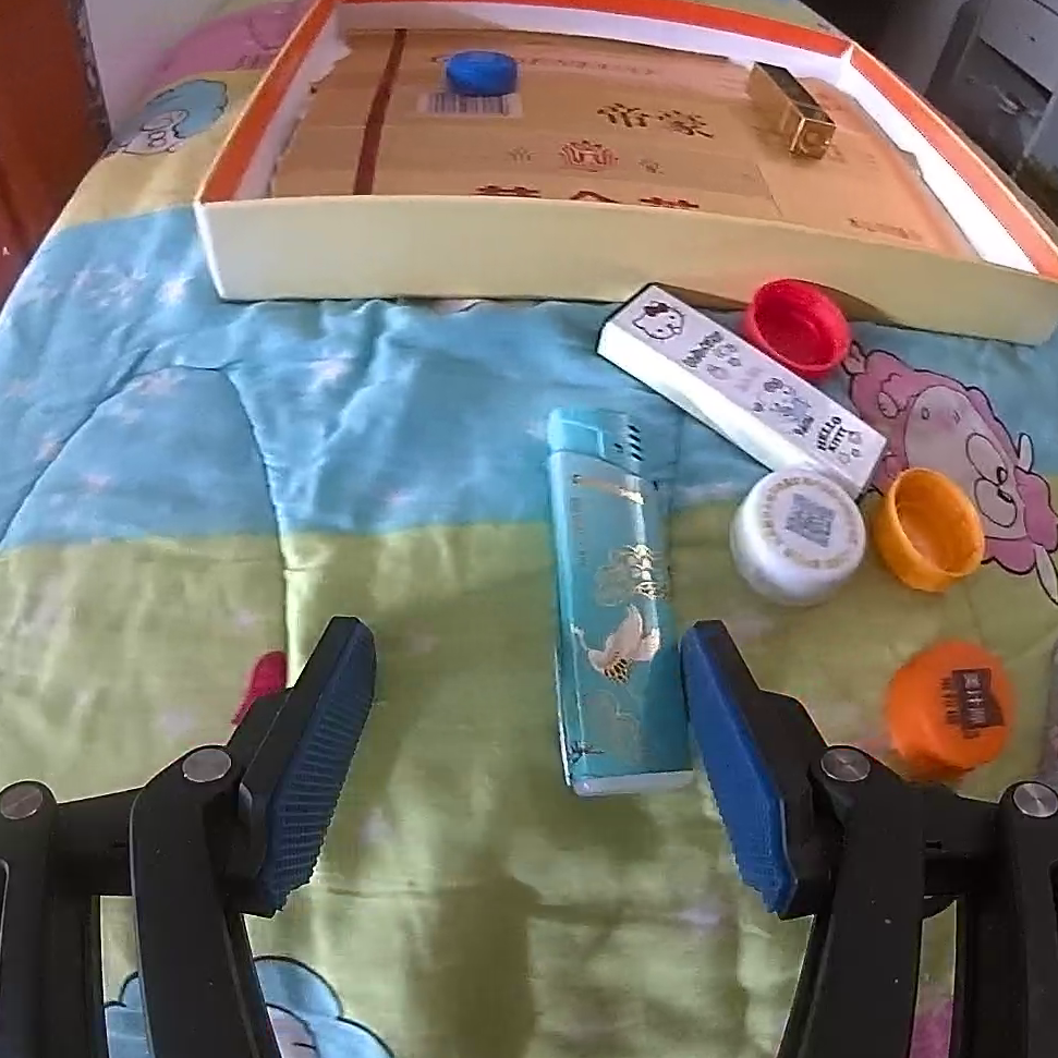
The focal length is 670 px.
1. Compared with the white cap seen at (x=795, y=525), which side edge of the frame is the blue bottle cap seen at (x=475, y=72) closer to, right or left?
Left
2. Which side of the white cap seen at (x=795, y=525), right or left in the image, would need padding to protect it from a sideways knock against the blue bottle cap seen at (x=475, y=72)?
Left
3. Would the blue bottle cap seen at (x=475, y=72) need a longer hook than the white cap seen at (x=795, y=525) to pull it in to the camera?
Yes
